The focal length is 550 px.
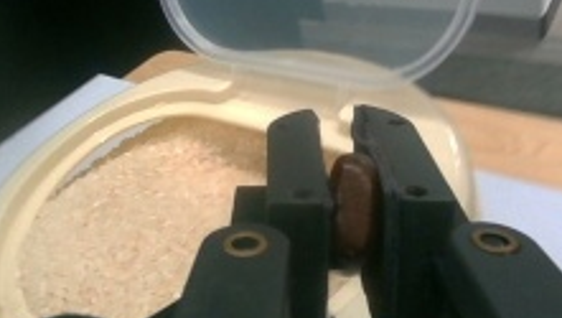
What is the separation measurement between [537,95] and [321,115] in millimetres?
1564

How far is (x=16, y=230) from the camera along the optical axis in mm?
223

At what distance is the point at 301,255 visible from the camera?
0.267ft

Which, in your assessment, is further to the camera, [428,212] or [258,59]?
[258,59]

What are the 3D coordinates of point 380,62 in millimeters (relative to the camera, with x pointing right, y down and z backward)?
(40, -39, -222)

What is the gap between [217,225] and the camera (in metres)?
0.229

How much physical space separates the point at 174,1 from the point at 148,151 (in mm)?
79

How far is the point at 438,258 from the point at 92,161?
210 mm

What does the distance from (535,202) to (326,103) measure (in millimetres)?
206

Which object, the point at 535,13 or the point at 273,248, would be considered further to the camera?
the point at 535,13

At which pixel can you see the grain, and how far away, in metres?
[130, 202], 0.235 metres

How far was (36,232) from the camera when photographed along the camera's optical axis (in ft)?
0.721

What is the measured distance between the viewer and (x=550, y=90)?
1.613m

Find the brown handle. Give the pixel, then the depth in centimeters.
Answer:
(354,207), 8.9 centimeters

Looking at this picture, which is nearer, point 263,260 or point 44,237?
point 263,260

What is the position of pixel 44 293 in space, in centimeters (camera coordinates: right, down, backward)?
(-8.1, 4.6, -19.3)

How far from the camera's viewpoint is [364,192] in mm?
89

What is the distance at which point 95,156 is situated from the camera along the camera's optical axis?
10.23 inches

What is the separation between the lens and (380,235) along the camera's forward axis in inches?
3.33
